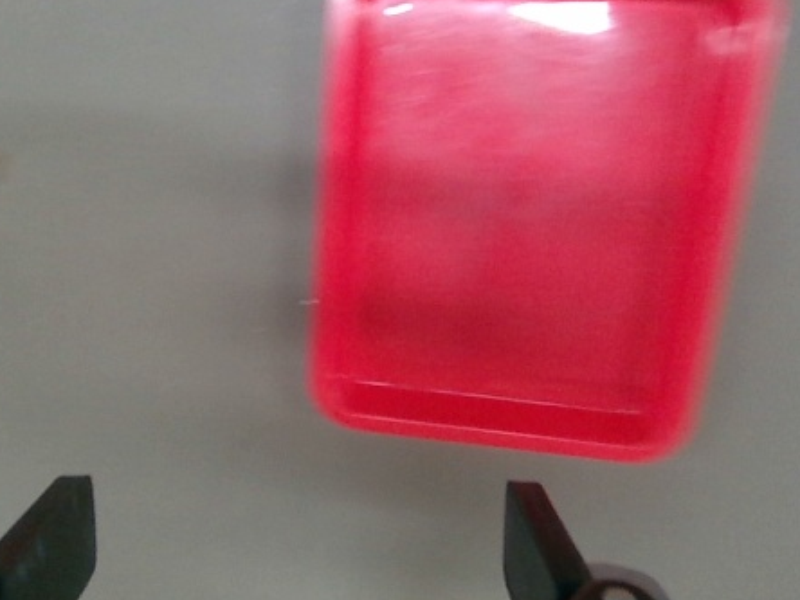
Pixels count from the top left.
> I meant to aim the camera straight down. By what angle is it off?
19 degrees.
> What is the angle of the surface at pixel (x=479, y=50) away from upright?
89 degrees.
